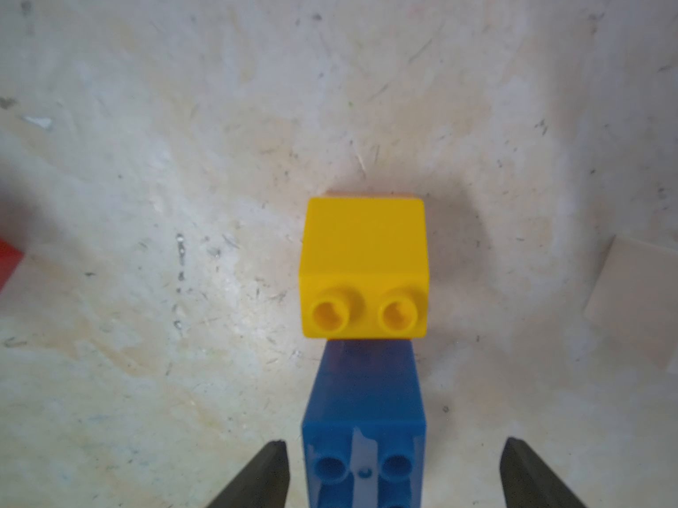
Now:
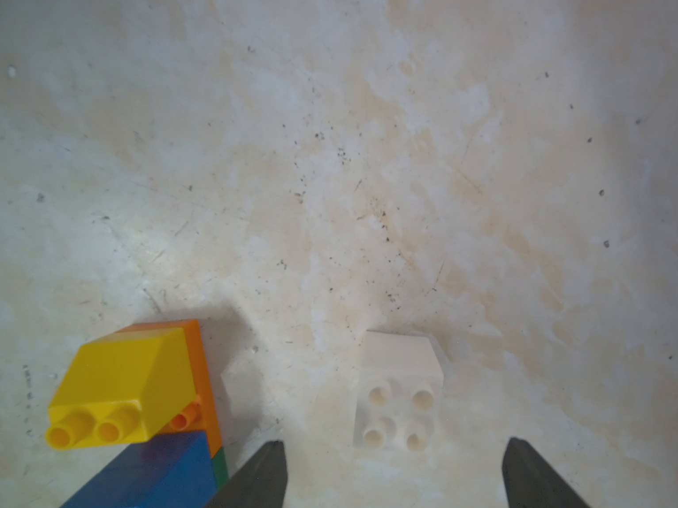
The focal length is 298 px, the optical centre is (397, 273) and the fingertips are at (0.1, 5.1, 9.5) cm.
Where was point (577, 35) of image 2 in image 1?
out of view
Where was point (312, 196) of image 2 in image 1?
[610, 24]
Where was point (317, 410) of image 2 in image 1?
[529, 329]
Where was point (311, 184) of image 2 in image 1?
[615, 3]
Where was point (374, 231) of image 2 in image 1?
[674, 92]
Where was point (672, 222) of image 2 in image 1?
out of view
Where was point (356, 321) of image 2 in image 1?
[608, 220]
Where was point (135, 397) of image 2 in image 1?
[423, 275]
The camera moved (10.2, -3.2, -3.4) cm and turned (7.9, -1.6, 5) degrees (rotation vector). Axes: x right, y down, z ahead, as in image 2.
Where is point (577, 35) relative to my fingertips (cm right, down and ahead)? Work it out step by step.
Same point in image 1: out of view, so can't triangulate
Estimated depth ≈ 12.9 cm
Right of the camera ≈ 7.8 cm
Down from the camera ≈ -9.7 cm
Offset = (right, down, depth) − fingertips = (7.8, -9.7, 12.9) − (0.1, 5.1, 9.5) = (7.7, -14.8, 3.4) cm
Between the fingers? no
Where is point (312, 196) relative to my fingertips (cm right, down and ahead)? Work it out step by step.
Same point in image 1: (610, 24)
Lens distortion: small
Corrected for the turn = (610, 24) rotated by (-7.9, 1.6, -5) degrees = (581, 67)
Shift in x = 581 − 312 = 269 px
Pixels from centre = 581 − 397 = 184 px
Depth = (focal length × move right − pixels from centre × move ahead) / shift = (298 × 10.2 − 184 × (-3.4)) / 269 = (3039.6 − (-625.6)) / 269 = 3665.2 / 269 = 13.6 cm
Right of the camera ≈ -3.9 cm
Down from the camera ≈ -3.3 cm
Offset = (right, down, depth) − fingertips = (-3.9, -3.3, 13.6) − (0.1, 5.1, 9.5) = (-4.0, -8.4, 4.1) cm
Between the fingers? no
